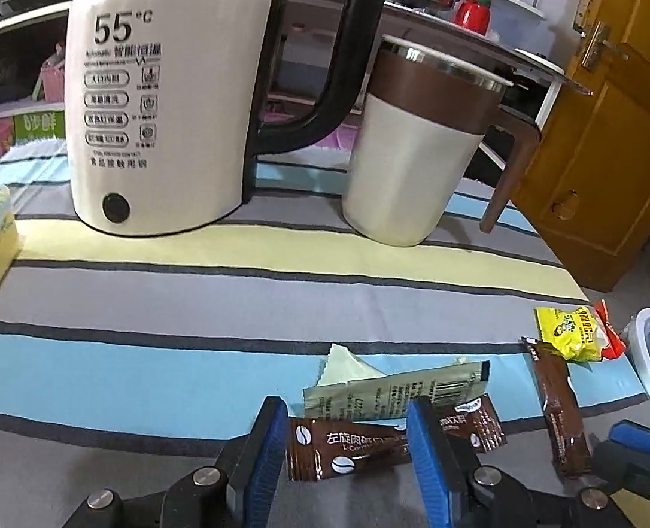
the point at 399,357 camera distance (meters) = 0.179
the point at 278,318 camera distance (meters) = 0.185
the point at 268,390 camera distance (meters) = 0.151
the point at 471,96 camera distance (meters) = 0.191
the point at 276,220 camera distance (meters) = 0.257
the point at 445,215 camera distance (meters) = 0.320
